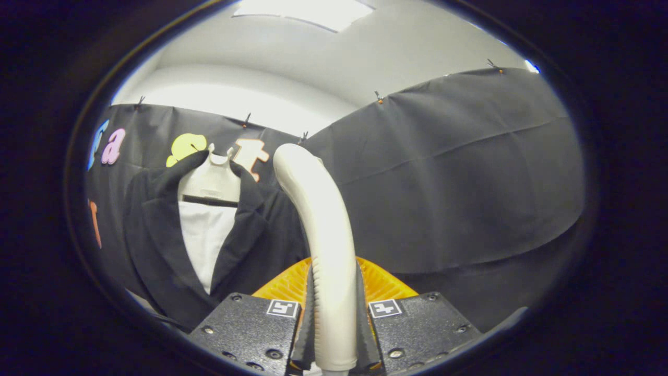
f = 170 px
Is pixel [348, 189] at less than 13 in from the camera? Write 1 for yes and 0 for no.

0

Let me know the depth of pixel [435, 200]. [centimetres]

38.1 cm

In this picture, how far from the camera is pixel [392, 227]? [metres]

0.452 m

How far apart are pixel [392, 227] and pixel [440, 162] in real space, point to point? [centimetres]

25.0 cm

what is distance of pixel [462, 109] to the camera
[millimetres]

336 mm

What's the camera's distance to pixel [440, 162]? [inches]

15.2 in

